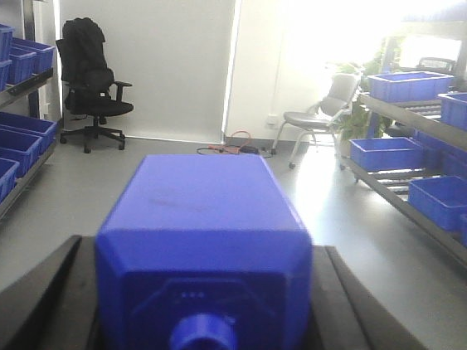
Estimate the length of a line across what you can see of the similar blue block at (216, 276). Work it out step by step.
Real size ≈ 4.1 cm
Endpoints: (97, 276), (310, 276)
Apparent size = 310 - 97 = 213 px
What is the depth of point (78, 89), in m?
3.46
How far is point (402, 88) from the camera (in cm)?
271.9
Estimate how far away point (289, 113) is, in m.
3.74
